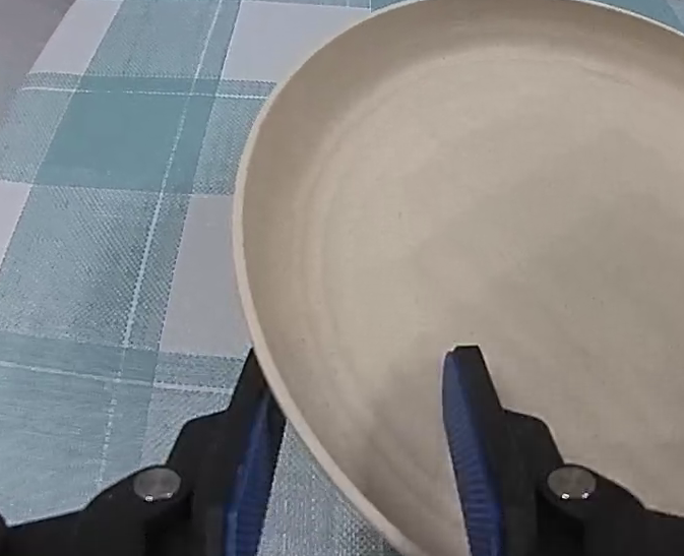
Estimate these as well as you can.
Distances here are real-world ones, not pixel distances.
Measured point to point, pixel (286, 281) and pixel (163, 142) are 16.2cm apart.
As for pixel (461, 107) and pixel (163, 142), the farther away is pixel (163, 142).
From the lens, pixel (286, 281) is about 13.5cm away.
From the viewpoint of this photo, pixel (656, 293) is 15.6cm away.
